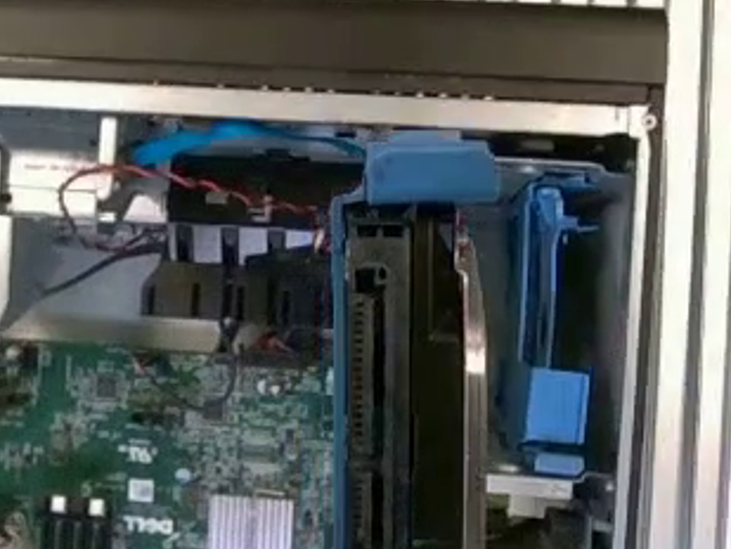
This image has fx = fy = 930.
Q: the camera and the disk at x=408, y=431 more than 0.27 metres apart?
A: No
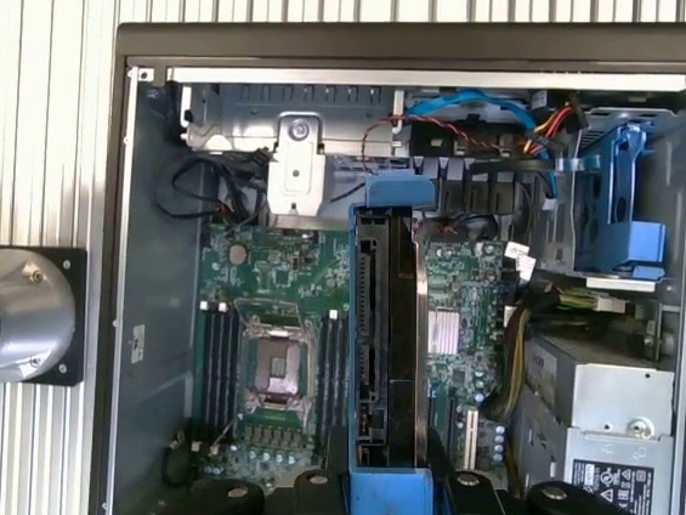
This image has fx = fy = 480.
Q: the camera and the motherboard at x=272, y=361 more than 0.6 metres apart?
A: No
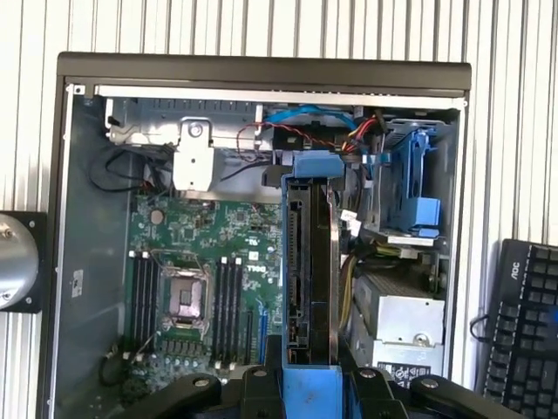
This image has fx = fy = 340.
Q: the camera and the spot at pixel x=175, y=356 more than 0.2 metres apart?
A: Yes
